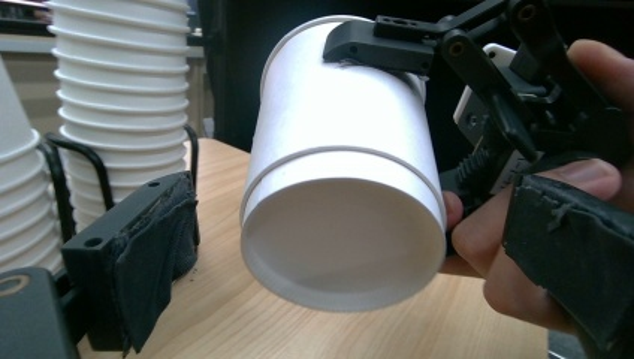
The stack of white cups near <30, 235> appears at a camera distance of 7 inches.
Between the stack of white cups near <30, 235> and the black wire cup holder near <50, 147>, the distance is 2 inches.
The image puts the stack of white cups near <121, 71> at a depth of 8 inches.
